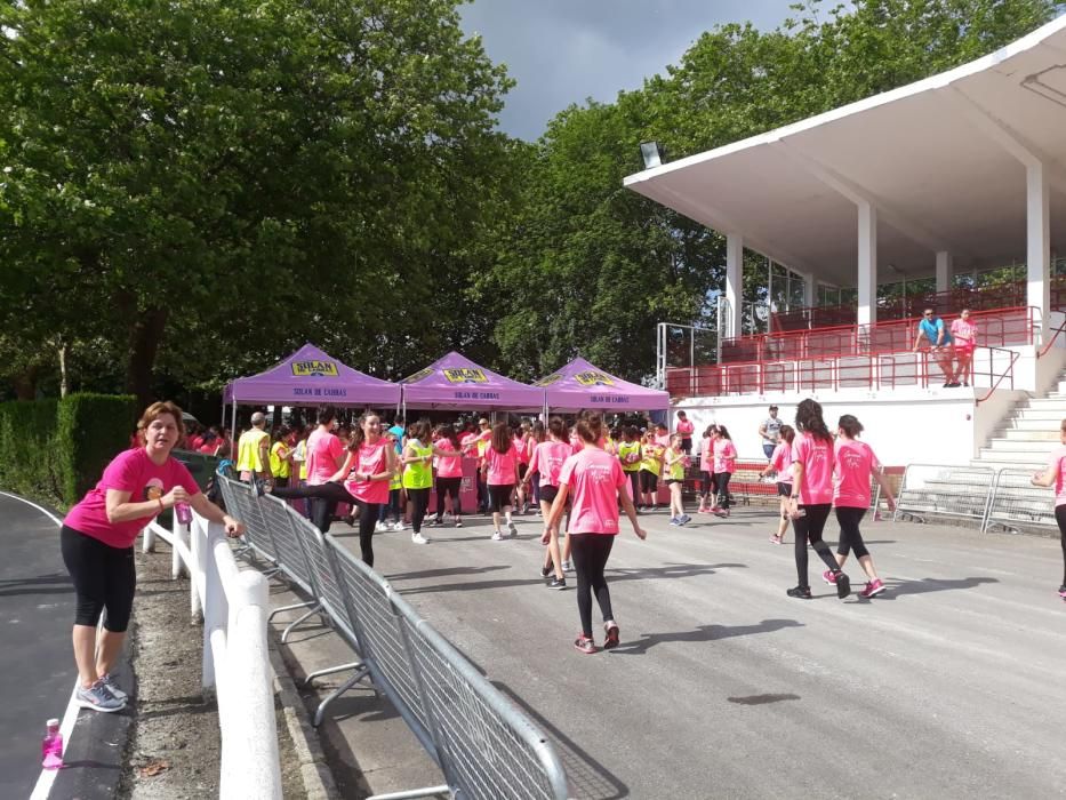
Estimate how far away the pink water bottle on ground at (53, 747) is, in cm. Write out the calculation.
Edges: (53, 718), (52, 770)
Actual span ≈ 25.2 cm
Span in pixels = √((53 - 52)² + (770 - 718)²) = 52 px
Focal length ≈ 860 px
Depth = focal length · actual span / span in pixels = 860 · 25.2 / 52 = 416.8 cm
